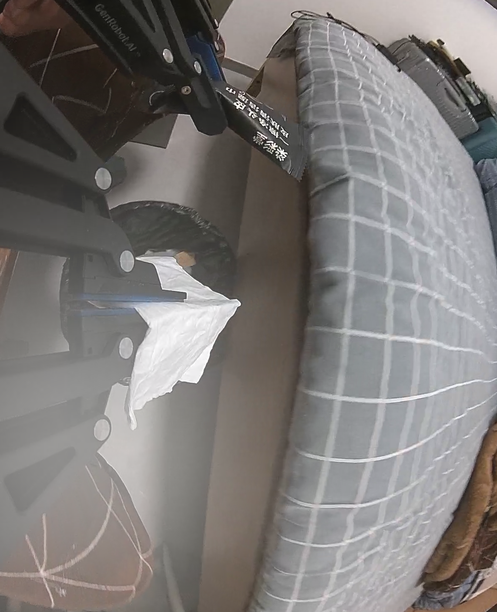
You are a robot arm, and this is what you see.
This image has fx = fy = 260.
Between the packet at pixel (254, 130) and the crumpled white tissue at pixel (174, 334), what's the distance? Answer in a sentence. The distance of the packet at pixel (254, 130) from the crumpled white tissue at pixel (174, 334) is about 11.4 cm.
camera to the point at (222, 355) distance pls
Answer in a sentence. The depth of the point at (222, 355) is 39.9 cm.
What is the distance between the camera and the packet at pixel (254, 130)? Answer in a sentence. The distance from the camera to the packet at pixel (254, 130) is 11.9 cm.
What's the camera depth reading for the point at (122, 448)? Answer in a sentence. The distance from the camera to the point at (122, 448) is 51.7 cm.
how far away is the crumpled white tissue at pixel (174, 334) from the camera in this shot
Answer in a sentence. The crumpled white tissue at pixel (174, 334) appears at a camera distance of 10.8 cm.
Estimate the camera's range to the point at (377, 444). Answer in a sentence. From the viewpoint of this photo, the point at (377, 444) is 16.7 cm away.
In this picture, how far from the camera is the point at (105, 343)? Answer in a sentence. The camera sees the point at (105, 343) at a depth of 7.2 cm.
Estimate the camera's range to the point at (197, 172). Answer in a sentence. Relative to the camera, the point at (197, 172) sits at a depth of 69.4 cm.
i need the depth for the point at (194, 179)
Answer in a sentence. The depth of the point at (194, 179) is 68.6 cm.
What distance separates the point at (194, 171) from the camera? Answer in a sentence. The point at (194, 171) appears at a camera distance of 69.2 cm.
